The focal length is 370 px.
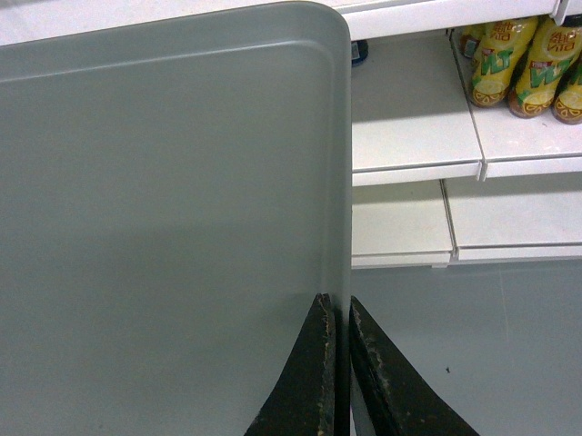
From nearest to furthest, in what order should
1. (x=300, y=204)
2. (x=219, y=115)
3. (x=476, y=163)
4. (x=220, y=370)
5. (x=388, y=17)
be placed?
(x=220, y=370) → (x=300, y=204) → (x=219, y=115) → (x=388, y=17) → (x=476, y=163)

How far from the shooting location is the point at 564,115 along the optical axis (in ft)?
1.991

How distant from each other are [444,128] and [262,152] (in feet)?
1.999

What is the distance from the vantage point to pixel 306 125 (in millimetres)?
143

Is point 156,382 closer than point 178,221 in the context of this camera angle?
Yes

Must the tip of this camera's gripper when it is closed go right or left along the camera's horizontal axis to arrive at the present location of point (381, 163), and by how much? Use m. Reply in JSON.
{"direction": "right", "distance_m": 0.140}

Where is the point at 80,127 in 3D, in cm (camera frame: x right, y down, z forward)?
(-10.2, -4.6, 17.2)

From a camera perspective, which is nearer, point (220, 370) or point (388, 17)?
point (220, 370)

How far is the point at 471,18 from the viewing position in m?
0.374

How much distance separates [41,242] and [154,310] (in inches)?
2.38

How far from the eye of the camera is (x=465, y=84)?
693 mm

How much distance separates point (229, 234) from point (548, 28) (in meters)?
0.596

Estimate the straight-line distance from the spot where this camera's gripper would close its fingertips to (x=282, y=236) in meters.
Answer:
0.030

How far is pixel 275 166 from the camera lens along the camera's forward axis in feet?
0.448

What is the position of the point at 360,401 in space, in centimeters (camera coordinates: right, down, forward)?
(1.3, 3.6, 7.4)

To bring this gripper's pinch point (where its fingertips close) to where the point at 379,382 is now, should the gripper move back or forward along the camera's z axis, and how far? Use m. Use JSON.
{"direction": "back", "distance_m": 0.033}

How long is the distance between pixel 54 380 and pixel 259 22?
0.159 m

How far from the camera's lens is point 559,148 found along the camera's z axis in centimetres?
60.5

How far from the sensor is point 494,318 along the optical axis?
2.696 ft

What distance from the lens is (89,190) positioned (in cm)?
14.8

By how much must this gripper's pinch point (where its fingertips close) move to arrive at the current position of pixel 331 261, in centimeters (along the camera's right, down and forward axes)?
(0.1, -1.2, 0.7)

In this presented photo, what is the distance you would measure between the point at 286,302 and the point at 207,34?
13.4cm

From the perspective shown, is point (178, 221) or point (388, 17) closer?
point (178, 221)

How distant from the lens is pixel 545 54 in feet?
1.735

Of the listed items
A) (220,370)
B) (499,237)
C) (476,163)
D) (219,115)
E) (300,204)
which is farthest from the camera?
(499,237)

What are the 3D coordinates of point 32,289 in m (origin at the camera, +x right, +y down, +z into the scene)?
(-0.094, 0.023, 0.129)

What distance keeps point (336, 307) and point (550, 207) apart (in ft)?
3.031
